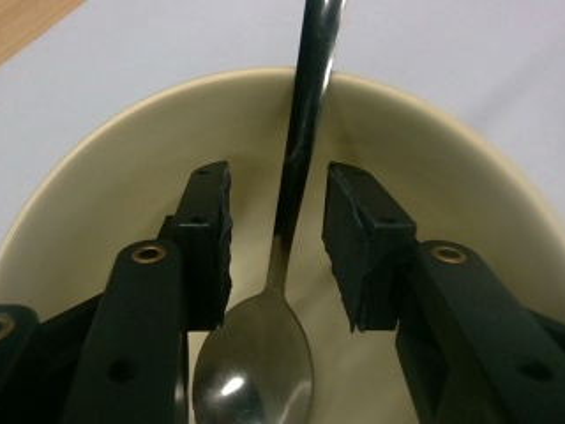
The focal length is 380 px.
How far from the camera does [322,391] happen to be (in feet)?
0.42

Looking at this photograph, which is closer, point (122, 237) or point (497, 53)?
point (122, 237)

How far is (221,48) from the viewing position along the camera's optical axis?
177 mm

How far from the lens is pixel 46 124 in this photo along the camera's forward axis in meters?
0.18

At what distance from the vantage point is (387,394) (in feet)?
0.41

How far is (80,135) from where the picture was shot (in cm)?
17.2

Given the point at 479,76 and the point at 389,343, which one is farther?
the point at 479,76

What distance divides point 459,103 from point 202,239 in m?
0.12

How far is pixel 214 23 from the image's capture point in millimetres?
181

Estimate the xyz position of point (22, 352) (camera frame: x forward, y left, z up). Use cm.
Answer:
(5.3, 3.8, -2.1)

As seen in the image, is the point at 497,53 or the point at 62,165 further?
the point at 497,53

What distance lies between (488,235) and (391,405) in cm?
7.2

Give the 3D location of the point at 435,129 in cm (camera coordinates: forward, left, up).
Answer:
(8.1, -3.1, 1.7)

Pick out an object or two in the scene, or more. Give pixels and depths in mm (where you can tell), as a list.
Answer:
- cream bowl [426, 166]: 89 mm
- metal spoon [281, 257]

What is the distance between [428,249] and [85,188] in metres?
0.08

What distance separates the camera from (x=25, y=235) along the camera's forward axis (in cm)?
8.7

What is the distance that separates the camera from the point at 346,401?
0.417ft

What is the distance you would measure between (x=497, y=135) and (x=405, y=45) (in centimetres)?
5.3
